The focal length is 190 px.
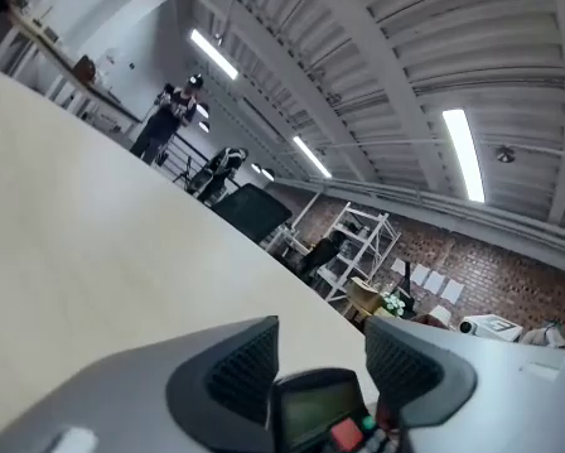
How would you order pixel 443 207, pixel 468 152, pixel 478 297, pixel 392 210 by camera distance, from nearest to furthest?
pixel 468 152 < pixel 478 297 < pixel 443 207 < pixel 392 210

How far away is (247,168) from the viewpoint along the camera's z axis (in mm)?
5359

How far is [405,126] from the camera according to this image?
190.9 centimetres

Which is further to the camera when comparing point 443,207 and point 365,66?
point 443,207

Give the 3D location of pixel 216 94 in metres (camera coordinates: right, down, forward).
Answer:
(-1.923, -3.576, 4.575)

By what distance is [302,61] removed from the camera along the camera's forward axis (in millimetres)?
2434

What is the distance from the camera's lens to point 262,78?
3.483 m

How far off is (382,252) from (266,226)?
8.788 feet

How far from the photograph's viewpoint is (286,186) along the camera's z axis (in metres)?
5.584

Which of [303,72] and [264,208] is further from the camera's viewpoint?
[303,72]

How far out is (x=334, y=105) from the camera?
2.886m

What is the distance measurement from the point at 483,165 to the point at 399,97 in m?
1.435

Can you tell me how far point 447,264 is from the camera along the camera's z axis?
7.031 ft

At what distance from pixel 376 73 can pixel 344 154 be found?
1902mm

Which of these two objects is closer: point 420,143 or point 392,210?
point 420,143

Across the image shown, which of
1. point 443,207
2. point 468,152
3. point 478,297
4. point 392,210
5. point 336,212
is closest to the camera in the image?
point 468,152

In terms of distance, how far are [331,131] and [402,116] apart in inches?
58.96

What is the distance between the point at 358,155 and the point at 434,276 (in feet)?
8.667

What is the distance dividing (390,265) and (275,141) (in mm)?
4072

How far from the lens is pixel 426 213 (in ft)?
9.057

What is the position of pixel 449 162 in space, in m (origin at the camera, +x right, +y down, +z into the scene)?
(2.362, -0.953, 2.007)

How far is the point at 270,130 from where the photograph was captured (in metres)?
4.620

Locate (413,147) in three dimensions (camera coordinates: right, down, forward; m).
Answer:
(1.728, -1.100, 2.072)
